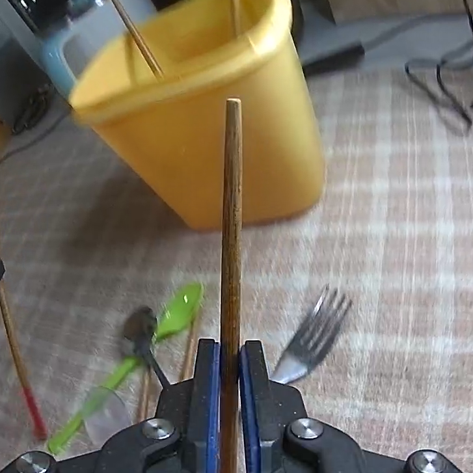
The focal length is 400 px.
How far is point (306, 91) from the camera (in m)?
0.244
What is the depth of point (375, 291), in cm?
23.1
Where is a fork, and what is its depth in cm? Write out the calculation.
Location: (317, 320)
Opposite edges: (296, 329), (331, 350)
Size in the image = √((331 - 296)² + (350 - 329)²) = 41 px
Actual size ≈ 2.5 cm
Depth = focal length × actual size / size in the image = 400 × 2.5 / 41 = 24.4 cm
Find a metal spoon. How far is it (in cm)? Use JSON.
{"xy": [141, 330], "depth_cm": 28.6}
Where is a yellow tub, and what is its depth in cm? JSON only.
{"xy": [213, 125], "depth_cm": 21.6}
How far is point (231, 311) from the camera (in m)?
0.112
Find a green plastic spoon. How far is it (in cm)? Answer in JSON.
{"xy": [177, 313], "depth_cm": 27.8}
